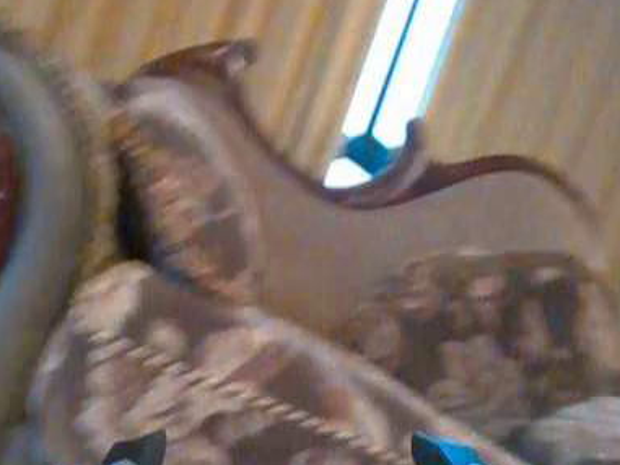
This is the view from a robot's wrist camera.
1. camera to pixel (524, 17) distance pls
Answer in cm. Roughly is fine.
About 236 cm from the camera.
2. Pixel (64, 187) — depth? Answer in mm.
It's roughly 675 mm from the lens.
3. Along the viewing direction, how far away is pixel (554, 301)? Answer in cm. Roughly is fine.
About 156 cm from the camera.
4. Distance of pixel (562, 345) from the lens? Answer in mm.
Maybe 1537 mm.
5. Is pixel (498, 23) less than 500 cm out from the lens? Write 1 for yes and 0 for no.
1
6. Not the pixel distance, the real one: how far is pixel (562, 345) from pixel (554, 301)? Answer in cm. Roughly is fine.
10 cm
